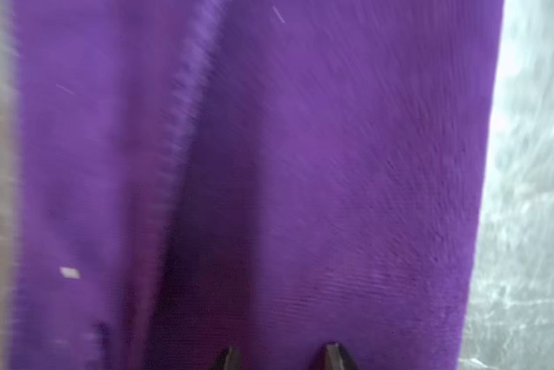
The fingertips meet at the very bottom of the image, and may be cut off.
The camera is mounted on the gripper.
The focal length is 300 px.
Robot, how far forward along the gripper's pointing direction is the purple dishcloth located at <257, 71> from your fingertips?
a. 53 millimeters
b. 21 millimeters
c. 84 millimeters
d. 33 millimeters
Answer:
d.
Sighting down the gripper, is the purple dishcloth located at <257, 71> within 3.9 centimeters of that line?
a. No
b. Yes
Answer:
a.
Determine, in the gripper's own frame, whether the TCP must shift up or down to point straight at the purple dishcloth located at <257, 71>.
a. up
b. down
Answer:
a.
